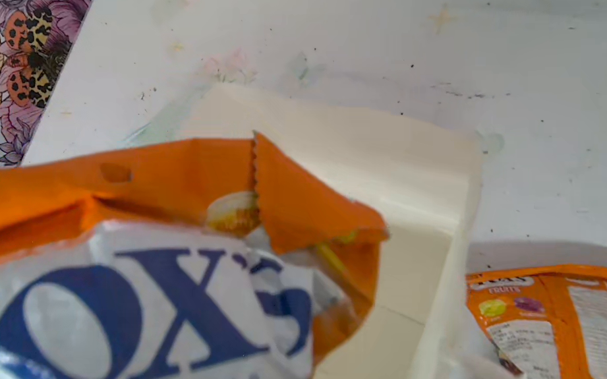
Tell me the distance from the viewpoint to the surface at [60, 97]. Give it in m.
0.617 m.
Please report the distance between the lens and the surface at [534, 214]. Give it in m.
0.411 m.
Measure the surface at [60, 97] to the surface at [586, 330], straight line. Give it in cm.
65.8 cm.
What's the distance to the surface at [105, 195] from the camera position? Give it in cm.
7.2 cm.
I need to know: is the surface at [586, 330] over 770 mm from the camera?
No.
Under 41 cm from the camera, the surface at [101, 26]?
No.
